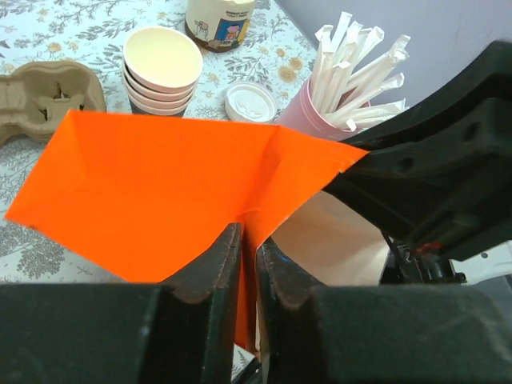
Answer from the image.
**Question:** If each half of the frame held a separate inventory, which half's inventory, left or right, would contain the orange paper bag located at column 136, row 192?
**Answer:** Left.

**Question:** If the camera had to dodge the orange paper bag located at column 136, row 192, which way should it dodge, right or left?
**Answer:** Right.

